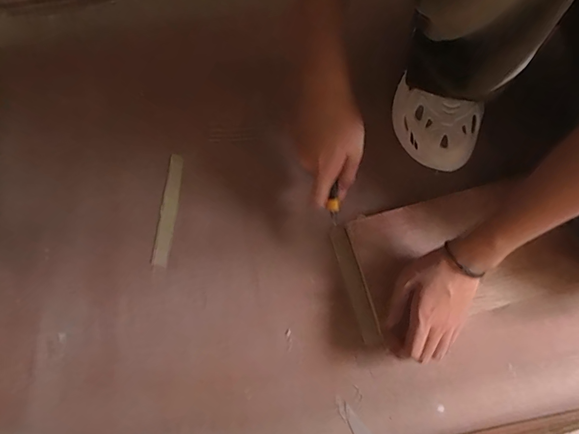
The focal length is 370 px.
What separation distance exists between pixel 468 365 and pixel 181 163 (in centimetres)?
45.5

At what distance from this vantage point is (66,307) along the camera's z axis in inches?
19.15

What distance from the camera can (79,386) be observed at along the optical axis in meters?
0.458

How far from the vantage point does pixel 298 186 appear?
1.637 ft

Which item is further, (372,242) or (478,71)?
(372,242)

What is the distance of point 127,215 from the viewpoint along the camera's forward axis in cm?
50.4

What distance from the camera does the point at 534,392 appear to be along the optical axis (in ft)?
1.391

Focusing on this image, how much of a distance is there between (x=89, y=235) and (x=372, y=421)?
42.1 cm

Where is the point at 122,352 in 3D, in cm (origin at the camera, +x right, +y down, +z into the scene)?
(-20.3, 16.6, 46.6)

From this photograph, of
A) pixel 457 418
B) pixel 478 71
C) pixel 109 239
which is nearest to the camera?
pixel 478 71

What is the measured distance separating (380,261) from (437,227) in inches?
3.29

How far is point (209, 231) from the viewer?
1.618 ft

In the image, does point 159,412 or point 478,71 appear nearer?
point 478,71

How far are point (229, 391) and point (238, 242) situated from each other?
0.179 meters

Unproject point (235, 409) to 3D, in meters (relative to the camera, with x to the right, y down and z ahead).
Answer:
(-0.063, 0.226, 0.440)

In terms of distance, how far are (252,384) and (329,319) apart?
119mm

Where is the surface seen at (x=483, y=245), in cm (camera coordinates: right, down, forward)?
(18.8, 2.7, 34.9)

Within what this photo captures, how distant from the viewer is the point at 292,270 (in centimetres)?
48.0

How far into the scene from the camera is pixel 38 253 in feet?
1.605

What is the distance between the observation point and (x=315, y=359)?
45.2 centimetres

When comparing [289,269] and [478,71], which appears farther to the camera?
[289,269]

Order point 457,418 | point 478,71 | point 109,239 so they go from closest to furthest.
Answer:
point 478,71 → point 457,418 → point 109,239

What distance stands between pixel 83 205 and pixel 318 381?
14.89 inches
